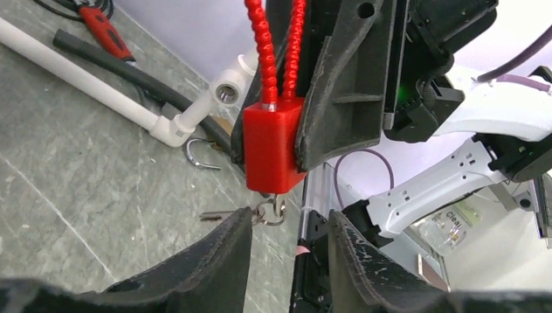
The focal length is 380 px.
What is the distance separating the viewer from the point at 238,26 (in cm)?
74.3

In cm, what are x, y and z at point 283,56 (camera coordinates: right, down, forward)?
(0.3, -4.3, 16.3)

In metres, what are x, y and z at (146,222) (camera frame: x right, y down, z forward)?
(-0.161, 0.083, 0.482)

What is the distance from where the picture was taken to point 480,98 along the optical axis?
14.06 inches

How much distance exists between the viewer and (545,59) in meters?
0.725

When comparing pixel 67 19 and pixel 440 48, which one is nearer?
pixel 440 48

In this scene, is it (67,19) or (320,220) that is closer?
(67,19)

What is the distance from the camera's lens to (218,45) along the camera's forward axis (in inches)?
30.25

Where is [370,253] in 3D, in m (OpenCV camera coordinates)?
(0.024, 0.025, 0.095)

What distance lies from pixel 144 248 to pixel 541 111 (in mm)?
484

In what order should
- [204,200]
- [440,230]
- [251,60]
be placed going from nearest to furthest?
[251,60]
[204,200]
[440,230]

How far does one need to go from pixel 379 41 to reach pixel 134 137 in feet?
1.460

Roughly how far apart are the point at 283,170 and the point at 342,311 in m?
0.060

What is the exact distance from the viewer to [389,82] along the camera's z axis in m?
0.204

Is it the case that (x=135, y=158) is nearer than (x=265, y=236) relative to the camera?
Yes

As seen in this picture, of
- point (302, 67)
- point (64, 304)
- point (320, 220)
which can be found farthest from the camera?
point (320, 220)

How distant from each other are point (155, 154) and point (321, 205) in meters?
0.373

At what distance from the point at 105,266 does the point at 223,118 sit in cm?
37.3

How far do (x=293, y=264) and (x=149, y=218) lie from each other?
253 millimetres

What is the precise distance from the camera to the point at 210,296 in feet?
0.266

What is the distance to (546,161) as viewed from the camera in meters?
0.457

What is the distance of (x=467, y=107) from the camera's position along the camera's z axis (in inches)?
13.96

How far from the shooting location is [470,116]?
0.364 m
